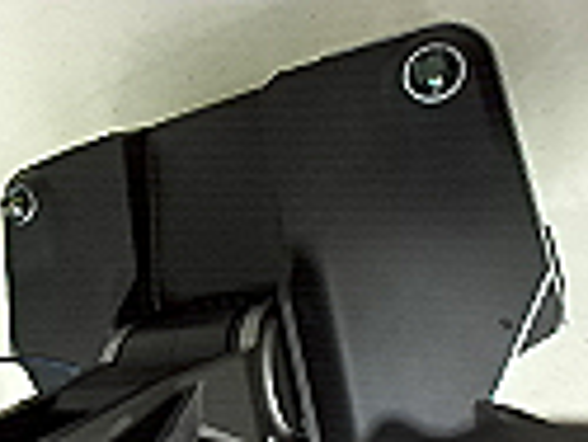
[request] Could you estimate how far the spot at (x=373, y=54) is from the camera in centimetres? Return JSON.
[reply] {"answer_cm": 41.6}
[request] In this picture, how far from the camera is the spot at (x=312, y=345) in centimetres? Return JSON.
[reply] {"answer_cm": 40.9}
[request] Is it more than 30 centimetres from the camera to the spot at (x=538, y=30)? Return JSON.
[reply] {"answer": true}
[request] How far away from the viewer does the spot at (x=124, y=232) sit in centimetres? Return JSON.
[reply] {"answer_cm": 49.9}
[request] Depth of the spot at (x=317, y=82) from the viewer in centimetres? Return JSON.
[reply] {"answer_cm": 43.3}
[request] Depth to the spot at (x=298, y=223), please. Report lengths in centimetres. Return JSON.
[reply] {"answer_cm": 42.5}
[request] what depth is the spot at (x=44, y=369) at
Report lengths in centimetres. Return JSON.
[reply] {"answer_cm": 53.7}
